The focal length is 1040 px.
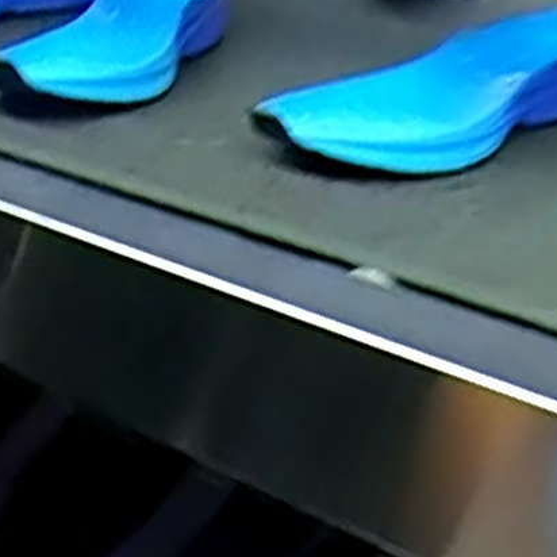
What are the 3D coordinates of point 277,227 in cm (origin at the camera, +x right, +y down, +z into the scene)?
(-0.1, -2.3, 47.6)

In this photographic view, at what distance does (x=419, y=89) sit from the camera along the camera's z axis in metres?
0.588

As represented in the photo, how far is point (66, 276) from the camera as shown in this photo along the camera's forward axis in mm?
1216

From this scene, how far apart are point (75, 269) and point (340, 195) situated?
2.484 ft

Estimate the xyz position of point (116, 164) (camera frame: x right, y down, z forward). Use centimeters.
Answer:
(-8.3, -5.9, 53.3)

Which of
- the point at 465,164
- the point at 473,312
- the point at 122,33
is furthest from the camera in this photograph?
the point at 122,33

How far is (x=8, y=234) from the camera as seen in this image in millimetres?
1166

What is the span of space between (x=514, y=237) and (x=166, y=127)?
0.685 ft

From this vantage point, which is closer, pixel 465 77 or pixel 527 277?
pixel 527 277

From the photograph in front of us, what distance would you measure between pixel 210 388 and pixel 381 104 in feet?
0.623

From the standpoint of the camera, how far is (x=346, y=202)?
503 mm

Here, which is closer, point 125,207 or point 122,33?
point 125,207

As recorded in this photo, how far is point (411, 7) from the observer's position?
34.09 inches

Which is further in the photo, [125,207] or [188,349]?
[188,349]

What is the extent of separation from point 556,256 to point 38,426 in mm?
585

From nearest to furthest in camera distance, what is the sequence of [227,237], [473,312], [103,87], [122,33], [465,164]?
[473,312]
[227,237]
[465,164]
[103,87]
[122,33]

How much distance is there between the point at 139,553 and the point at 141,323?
11.57 inches

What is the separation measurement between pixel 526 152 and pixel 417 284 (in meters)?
0.164

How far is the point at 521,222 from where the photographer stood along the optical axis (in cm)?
49.7

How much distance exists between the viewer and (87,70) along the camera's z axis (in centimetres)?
59.9

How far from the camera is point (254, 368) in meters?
0.602

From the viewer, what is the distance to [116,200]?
1.609 ft

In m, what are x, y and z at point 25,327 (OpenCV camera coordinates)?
(-0.299, 0.058, 1.207)
